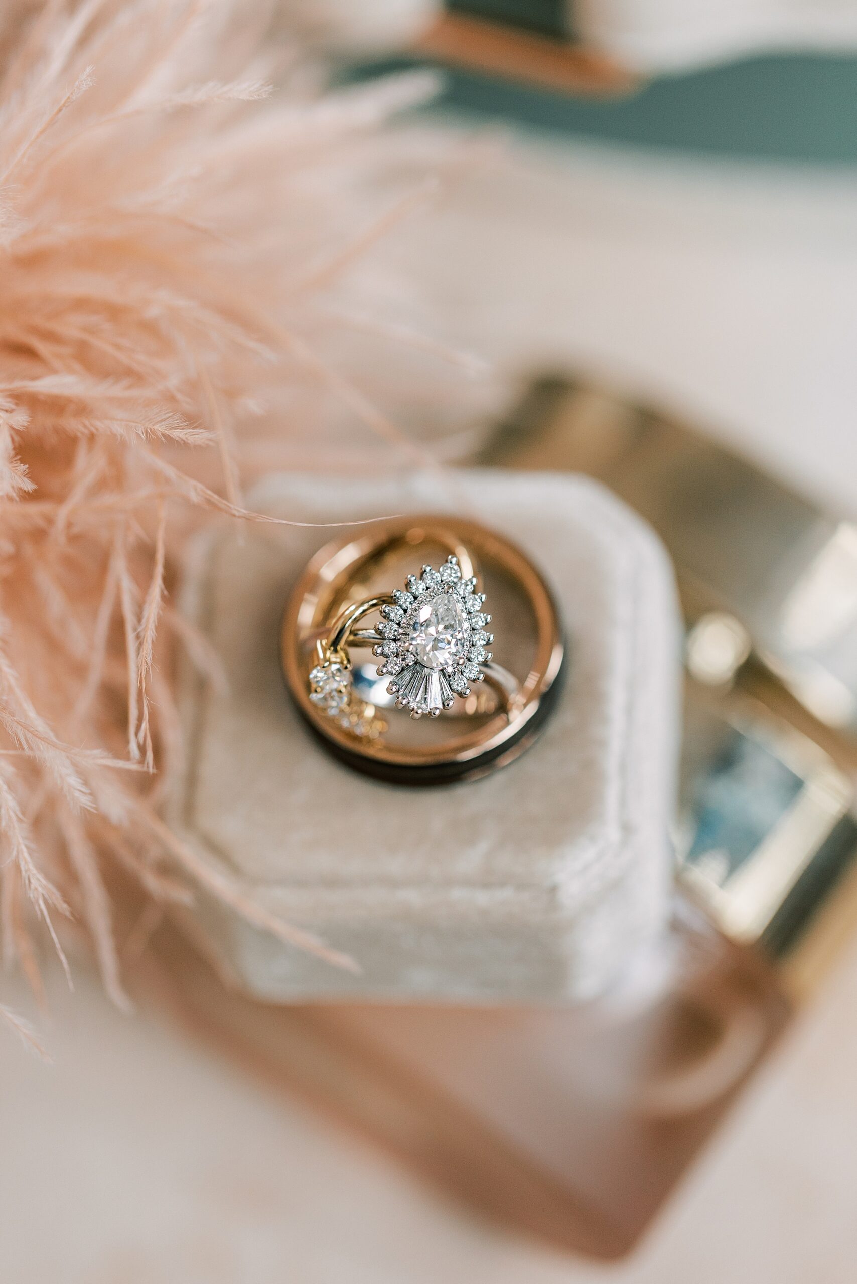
Guess how far the square ring box seen at x=443, y=847 is from the lens.
Options: 3 inches | 5 inches
Answer: 5 inches
Compared to 0.8 inches, is the square ring box seen at x=443, y=847 wider?
Options: No | Yes
Answer: Yes
